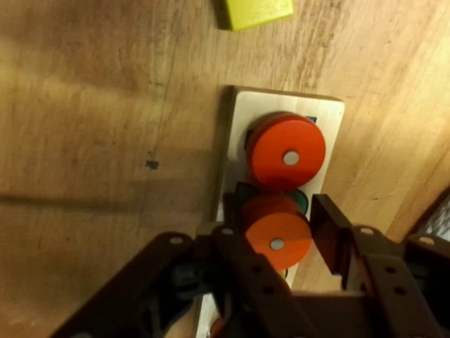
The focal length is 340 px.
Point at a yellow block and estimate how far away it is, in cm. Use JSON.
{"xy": [243, 15], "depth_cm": 13.9}
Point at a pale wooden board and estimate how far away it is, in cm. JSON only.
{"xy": [258, 102], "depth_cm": 15.3}
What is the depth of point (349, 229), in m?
0.130
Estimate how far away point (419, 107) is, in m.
0.179
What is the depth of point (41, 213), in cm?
17.6
